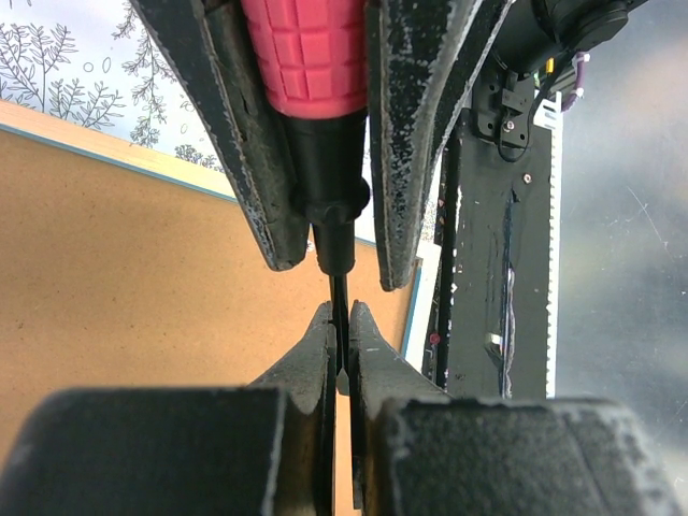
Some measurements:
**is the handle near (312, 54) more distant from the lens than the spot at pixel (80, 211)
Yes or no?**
No.

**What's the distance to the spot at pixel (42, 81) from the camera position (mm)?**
About 269 mm.

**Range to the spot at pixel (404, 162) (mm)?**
About 68 mm.

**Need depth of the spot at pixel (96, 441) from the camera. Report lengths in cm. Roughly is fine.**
About 3 cm.

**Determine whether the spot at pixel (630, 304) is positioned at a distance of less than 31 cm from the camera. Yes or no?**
No.

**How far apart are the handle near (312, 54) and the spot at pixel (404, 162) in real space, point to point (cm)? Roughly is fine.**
About 2 cm.

